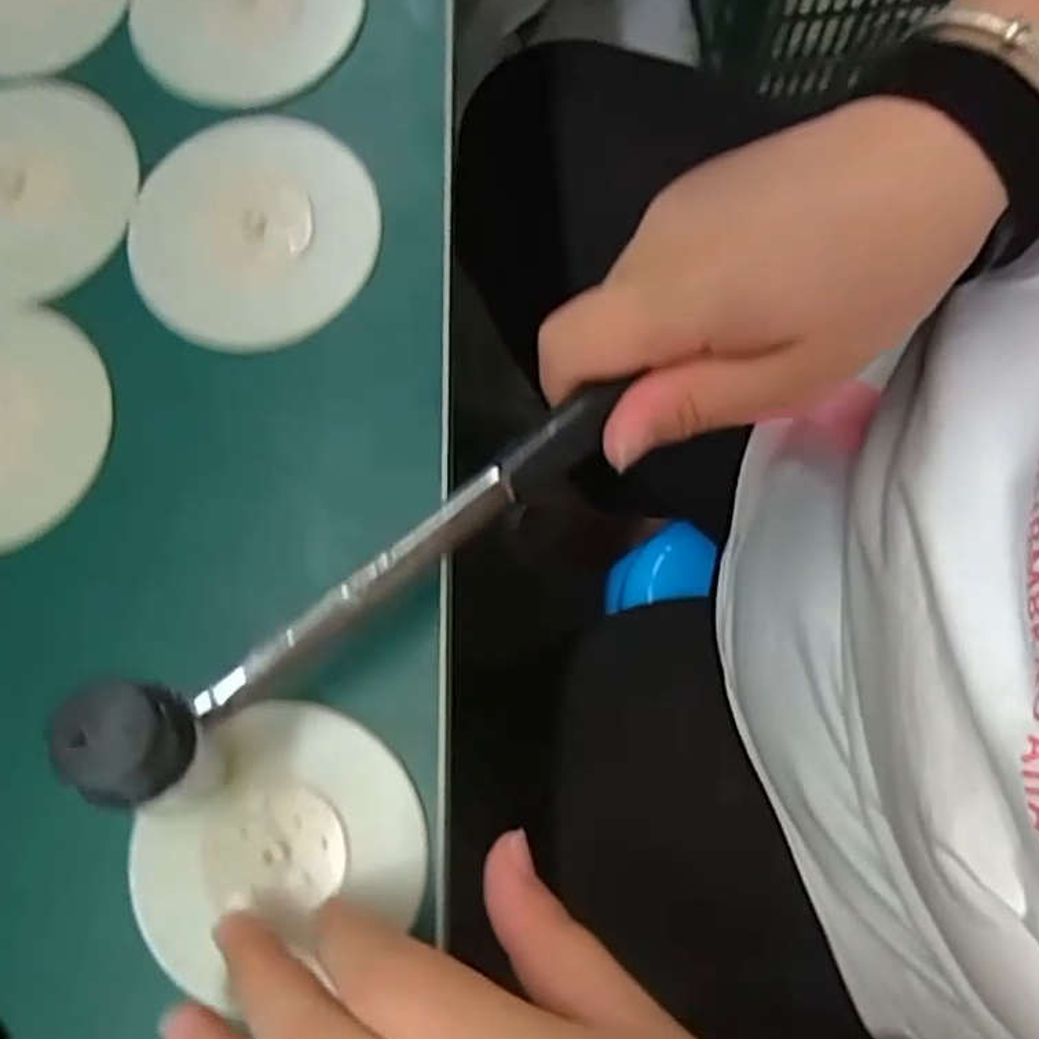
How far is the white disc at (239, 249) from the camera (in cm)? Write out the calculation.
Opposite edges: (127, 235), (381, 233)
Physical size ≈ 8.8 cm
Size in pixels = √((381 − 127)² + (235 − 233)²) = 254 px
Focal length ≈ 840 px
Depth = focal length × physical size ÷ size in pixels = 840 × 8.8 ÷ 254 = 29.1 cm
